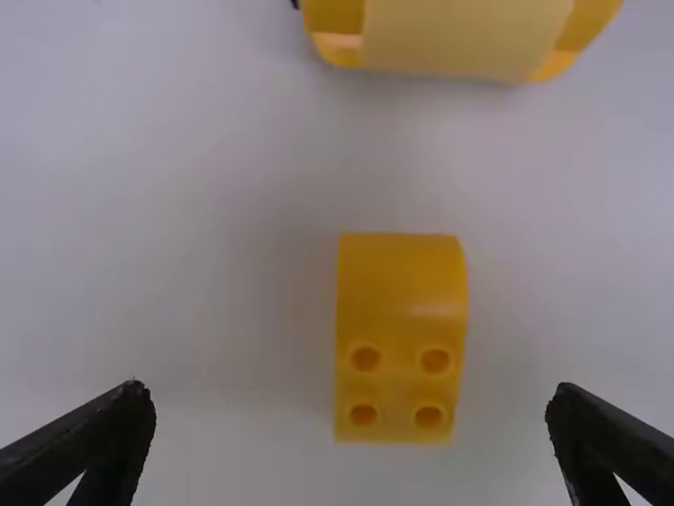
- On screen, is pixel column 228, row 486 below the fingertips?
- yes
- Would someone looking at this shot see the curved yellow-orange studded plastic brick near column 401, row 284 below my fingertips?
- no
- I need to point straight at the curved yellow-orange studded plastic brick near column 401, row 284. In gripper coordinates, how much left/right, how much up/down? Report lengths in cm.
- right: 1.2 centimeters and up: 2.5 centimeters
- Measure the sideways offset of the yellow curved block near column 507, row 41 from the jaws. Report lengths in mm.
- right: 27 millimeters
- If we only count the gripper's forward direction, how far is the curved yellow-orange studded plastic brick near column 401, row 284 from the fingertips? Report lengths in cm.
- 1.3 centimeters
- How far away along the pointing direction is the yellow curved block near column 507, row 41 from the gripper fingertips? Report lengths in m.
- 0.009 meters
